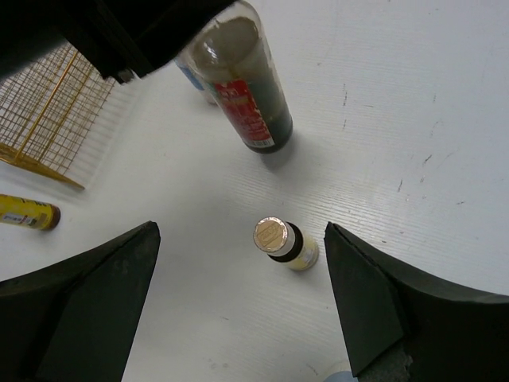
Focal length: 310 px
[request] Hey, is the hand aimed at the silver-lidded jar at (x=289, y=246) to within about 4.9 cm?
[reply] no
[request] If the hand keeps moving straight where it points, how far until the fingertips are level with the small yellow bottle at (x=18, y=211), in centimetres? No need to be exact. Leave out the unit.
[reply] 18
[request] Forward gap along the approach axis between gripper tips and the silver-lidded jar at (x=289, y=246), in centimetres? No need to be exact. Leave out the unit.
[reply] 4
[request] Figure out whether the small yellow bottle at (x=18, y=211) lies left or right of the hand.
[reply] left
